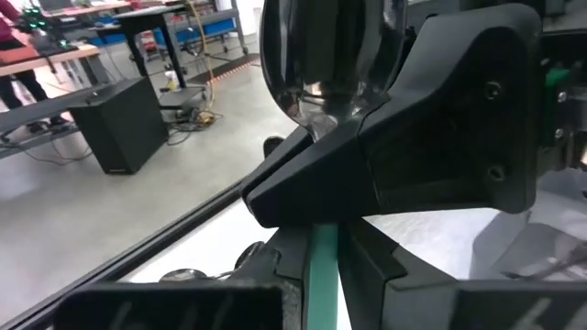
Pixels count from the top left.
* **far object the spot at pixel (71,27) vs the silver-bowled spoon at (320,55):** spot at pixel (71,27)
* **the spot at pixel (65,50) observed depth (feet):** 7
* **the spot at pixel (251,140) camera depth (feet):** 8
